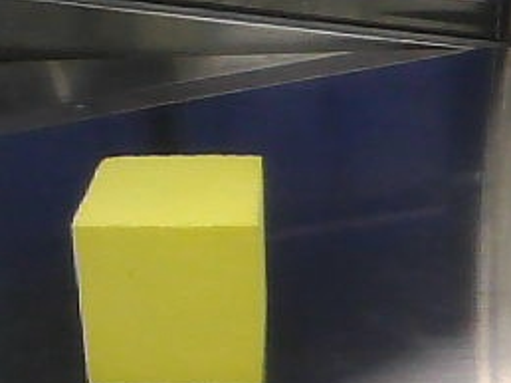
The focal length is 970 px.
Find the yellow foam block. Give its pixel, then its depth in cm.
(171, 253), 30.9 cm
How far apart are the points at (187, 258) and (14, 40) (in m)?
0.457
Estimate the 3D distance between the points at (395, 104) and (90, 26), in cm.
27.1
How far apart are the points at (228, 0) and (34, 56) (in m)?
0.156
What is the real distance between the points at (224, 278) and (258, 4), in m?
0.490
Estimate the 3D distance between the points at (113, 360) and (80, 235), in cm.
4.6
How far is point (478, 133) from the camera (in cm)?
83.3
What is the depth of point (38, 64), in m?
0.726
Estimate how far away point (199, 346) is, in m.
0.322
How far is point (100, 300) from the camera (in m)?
0.317
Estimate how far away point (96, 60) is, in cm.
72.9
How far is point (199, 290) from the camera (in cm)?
31.5
